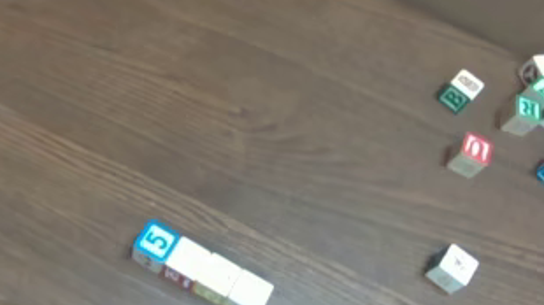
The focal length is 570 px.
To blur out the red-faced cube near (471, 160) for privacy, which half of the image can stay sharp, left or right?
left

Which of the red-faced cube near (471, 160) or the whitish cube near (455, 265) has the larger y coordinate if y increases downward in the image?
the whitish cube

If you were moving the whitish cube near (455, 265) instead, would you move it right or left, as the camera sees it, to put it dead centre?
left

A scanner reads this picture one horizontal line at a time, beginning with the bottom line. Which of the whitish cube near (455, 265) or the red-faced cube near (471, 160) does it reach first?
the whitish cube

